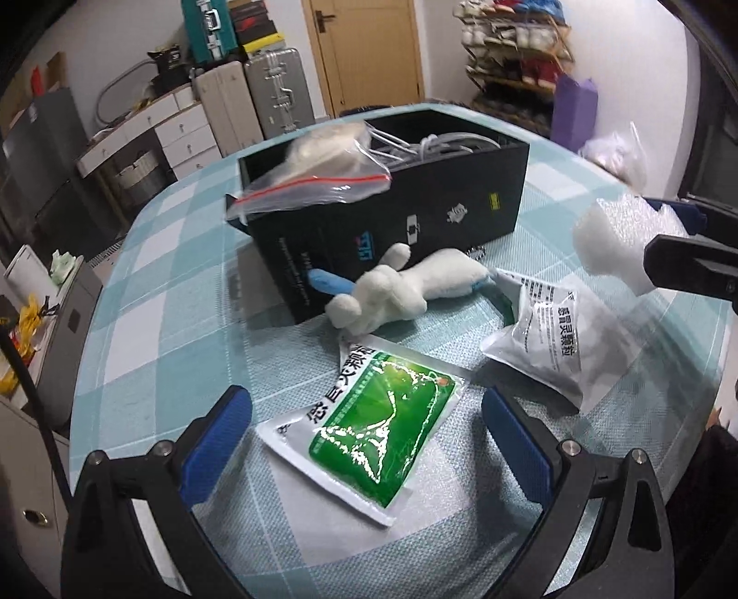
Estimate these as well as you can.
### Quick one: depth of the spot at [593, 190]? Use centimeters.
23.6

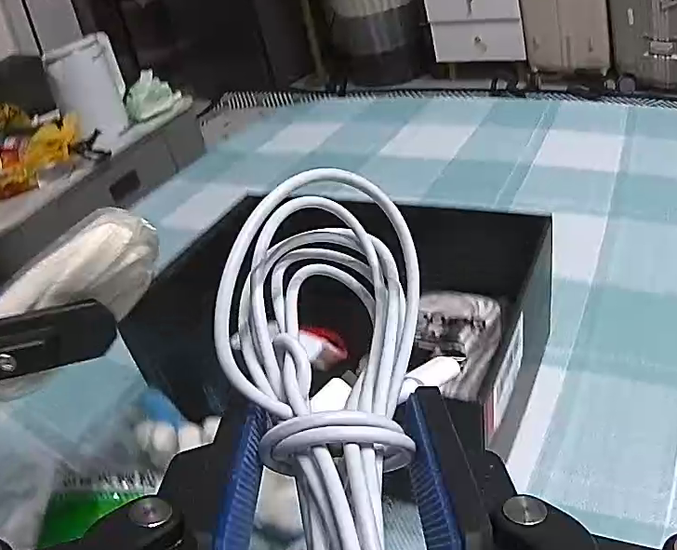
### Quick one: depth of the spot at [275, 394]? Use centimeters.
11.4

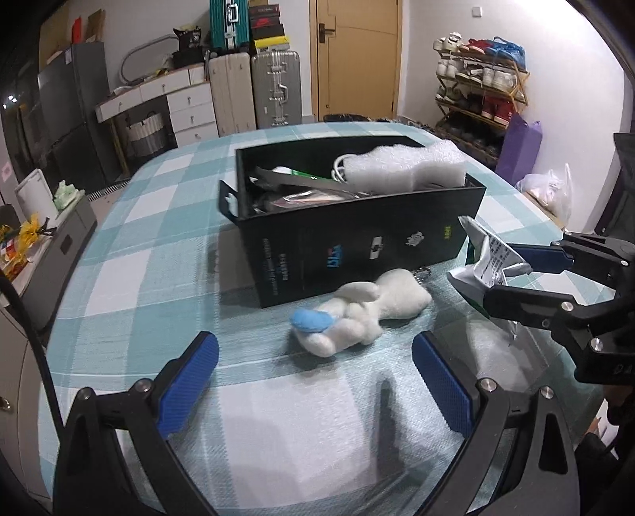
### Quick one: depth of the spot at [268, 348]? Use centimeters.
14.4

